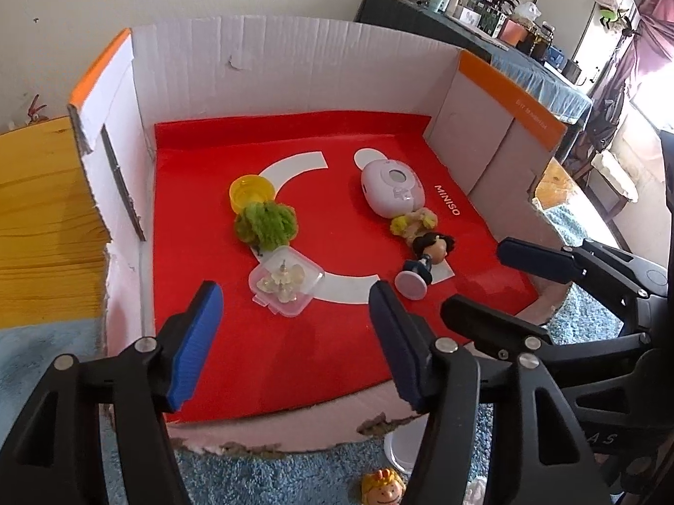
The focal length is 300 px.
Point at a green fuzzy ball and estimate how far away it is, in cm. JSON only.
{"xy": [266, 223], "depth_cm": 16.8}
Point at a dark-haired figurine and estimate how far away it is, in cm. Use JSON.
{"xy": [428, 257], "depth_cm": 17.4}
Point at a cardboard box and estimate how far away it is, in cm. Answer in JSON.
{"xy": [295, 65], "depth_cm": 21.1}
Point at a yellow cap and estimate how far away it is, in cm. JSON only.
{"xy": [249, 189], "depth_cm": 19.8}
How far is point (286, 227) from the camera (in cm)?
17.5
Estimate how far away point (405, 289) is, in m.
0.169
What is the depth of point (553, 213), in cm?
25.9
